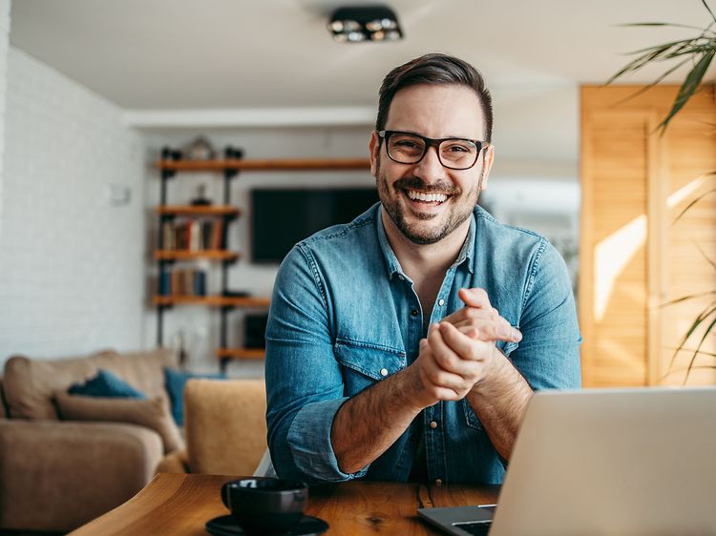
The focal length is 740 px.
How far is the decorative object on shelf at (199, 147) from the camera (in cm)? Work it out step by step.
Endpoints: (183, 150), (216, 150)
Actual size ≈ 27.2 cm
Size in the image = 216 - 183 = 33 px
Distance from the camera = focal length · actual size / size in the image = 740 · 27.2 / 33 = 609.9 cm
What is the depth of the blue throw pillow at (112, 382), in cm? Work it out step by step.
Endpoints: (67, 392), (146, 396)
Actual size ≈ 39.0 cm
Size in the image = √((146 - 67)² + (396 - 392)²) = 79 px
Distance from the camera = focal length · actual size / size in the image = 740 · 39.0 / 79 = 365.3 cm
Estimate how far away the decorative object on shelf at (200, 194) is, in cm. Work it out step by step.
Endpoints: (200, 184), (200, 206)
Actual size ≈ 18.3 cm
Size in the image = 206 - 184 = 22 px
Distance from the camera = focal length · actual size / size in the image = 740 · 18.3 / 22 = 615.5 cm
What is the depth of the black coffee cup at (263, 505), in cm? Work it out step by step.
Endpoints: (221, 500), (306, 500)
Actual size ≈ 8.9 cm
Size in the image = 306 - 221 = 85 px
Distance from the camera = focal length · actual size / size in the image = 740 · 8.9 / 85 = 77.5 cm
